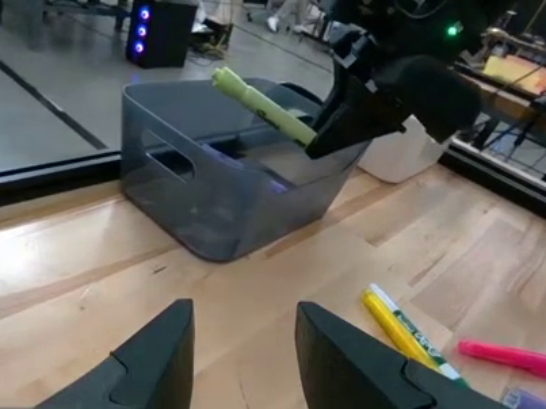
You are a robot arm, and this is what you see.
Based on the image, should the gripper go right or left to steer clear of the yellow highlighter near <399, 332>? left
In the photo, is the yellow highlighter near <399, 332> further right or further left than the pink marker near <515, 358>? left
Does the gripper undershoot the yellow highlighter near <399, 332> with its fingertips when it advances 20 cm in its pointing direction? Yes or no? no
